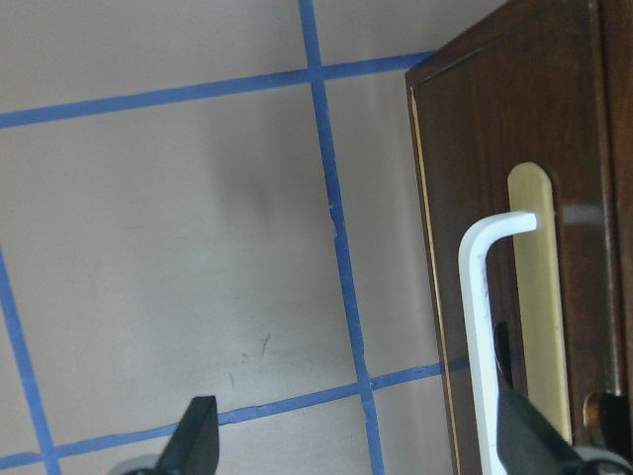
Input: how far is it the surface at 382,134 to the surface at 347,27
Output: 7.8 cm
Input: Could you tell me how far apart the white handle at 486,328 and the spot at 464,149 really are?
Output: 10.5 cm
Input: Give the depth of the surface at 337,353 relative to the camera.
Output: 35.8 cm
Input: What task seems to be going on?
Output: The gripper seems to be reaching for the white handle on the brown wooden panel, perhaps to open or close it.
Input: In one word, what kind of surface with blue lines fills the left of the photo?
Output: Tiles
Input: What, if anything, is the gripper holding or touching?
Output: Possibly the white handle; contact is unclear
